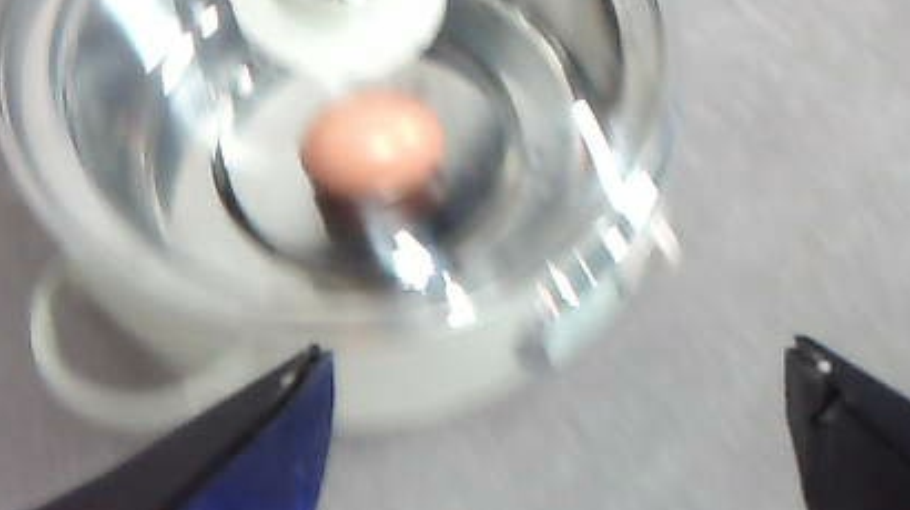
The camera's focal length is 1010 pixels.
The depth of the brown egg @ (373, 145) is 31.2 cm.
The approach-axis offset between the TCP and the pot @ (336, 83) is 20.0 cm.
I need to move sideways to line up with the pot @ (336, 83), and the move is 7.2 cm left.
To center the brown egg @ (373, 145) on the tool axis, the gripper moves 5.8 cm left and 3.0 cm down.
